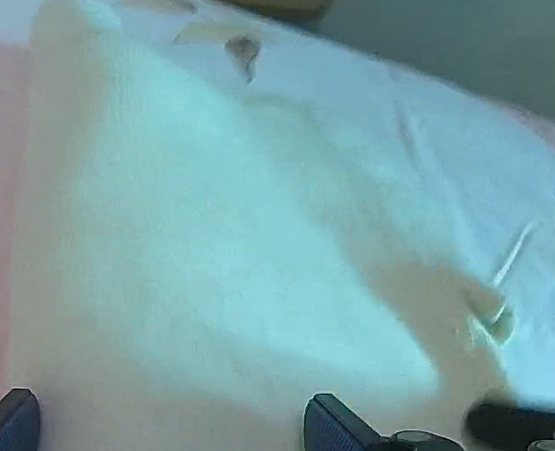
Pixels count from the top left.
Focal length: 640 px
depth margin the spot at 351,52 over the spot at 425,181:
13.4cm
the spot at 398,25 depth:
132.9cm
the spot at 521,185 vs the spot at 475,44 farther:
the spot at 475,44
